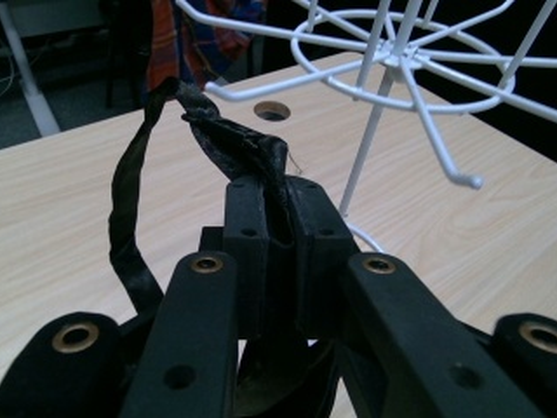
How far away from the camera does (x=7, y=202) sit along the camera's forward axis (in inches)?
13.34

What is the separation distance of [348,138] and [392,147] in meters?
0.054

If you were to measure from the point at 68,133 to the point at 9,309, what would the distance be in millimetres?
225

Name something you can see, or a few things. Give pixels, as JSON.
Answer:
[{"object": "black fabric band", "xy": [129, 201]}]

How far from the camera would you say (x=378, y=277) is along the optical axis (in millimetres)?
76

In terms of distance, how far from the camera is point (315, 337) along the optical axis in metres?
0.089

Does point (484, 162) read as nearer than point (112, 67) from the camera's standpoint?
Yes

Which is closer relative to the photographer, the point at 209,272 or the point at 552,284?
the point at 209,272

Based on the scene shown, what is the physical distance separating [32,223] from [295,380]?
327 mm

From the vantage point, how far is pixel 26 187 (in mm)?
355

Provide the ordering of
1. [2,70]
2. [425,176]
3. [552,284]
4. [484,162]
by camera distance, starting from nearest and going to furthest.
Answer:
[552,284] < [425,176] < [484,162] < [2,70]

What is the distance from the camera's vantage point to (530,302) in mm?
350

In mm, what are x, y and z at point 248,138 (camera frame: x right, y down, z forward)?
(-10, -22, 116)

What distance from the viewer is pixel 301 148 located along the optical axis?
455mm

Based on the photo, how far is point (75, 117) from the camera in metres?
1.509

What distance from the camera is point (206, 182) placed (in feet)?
1.295

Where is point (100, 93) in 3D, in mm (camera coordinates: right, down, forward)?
(-814, -528, 1654)

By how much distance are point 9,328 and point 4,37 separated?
1.944m
